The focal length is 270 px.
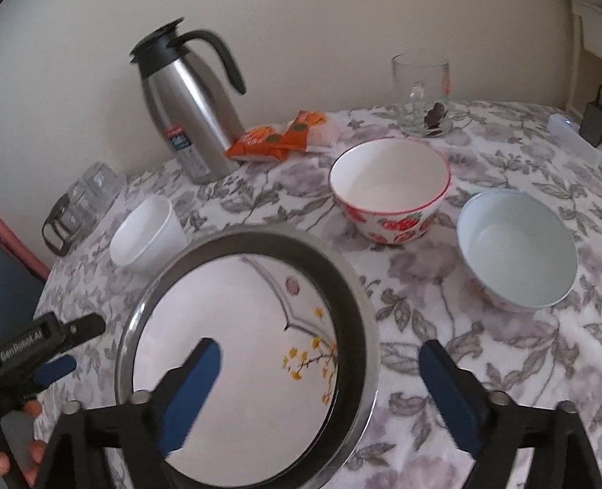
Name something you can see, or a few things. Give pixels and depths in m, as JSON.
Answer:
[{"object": "orange packets", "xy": [281, 136], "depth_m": 0.388}, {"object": "steel flask", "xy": [187, 102], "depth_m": 0.333}, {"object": "pale blue bowl", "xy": [516, 248], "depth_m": 0.191}, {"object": "white painted plate", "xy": [233, 329], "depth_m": 0.222}, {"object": "strawberry bowl", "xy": [389, 190], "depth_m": 0.297}]

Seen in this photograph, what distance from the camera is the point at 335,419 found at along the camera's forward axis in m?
0.128

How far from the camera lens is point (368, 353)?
0.143 metres

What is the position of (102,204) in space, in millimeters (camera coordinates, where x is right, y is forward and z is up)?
(-450, 496, 99)

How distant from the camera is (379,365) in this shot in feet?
0.451

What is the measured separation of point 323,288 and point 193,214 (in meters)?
0.283

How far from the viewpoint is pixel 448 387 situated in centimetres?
6.9

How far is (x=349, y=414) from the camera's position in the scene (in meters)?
0.126

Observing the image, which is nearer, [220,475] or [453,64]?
[220,475]

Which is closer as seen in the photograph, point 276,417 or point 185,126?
point 276,417

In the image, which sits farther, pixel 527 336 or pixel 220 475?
pixel 527 336

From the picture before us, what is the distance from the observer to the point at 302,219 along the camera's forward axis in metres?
0.314

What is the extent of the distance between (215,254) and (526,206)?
0.941ft

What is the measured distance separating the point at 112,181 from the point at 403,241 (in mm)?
635

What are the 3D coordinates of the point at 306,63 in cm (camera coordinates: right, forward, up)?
(0.5, 41.9, 33.1)

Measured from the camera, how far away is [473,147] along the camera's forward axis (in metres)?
0.305

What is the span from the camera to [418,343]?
190 millimetres

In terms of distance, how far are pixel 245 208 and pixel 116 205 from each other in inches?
16.39
